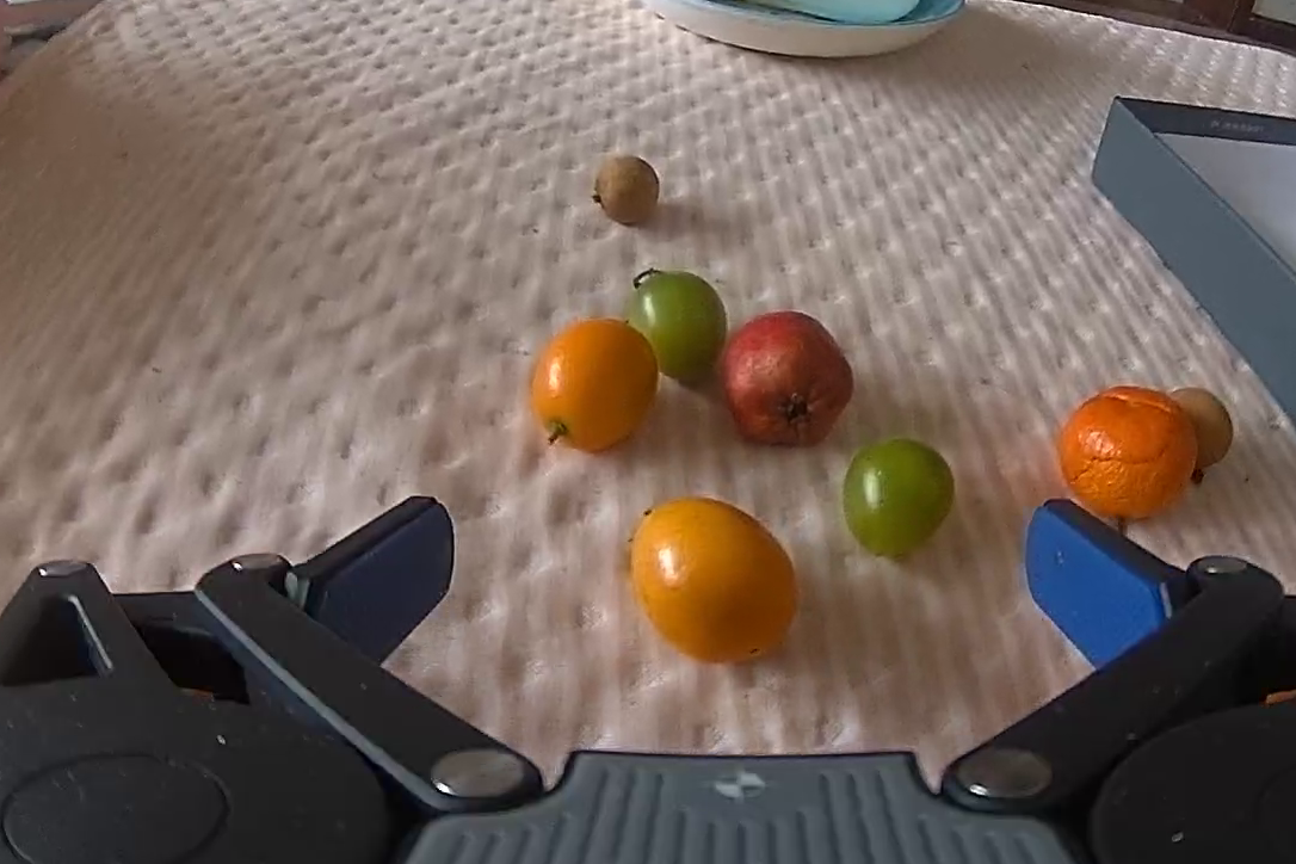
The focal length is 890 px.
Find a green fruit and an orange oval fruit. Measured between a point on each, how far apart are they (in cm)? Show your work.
Green fruit: pixel (896, 498), depth ≈ 20.2 cm
Orange oval fruit: pixel (711, 579), depth ≈ 17.1 cm
Difference across the image ≈ 4.3 cm
Depth difference = 20.2 - 17.1 = 3.1 cm
Straight-line distance = sqrt(difference across the image^2 + depth difference^2) = sqrt(4.3^2 + 3.1^2) = 5.3 cm
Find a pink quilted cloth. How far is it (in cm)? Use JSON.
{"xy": [210, 221], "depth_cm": 28.1}
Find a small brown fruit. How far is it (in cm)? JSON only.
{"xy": [1207, 426], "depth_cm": 23.3}
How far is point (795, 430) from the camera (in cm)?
22.9
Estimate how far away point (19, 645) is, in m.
0.064
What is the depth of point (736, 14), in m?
0.413
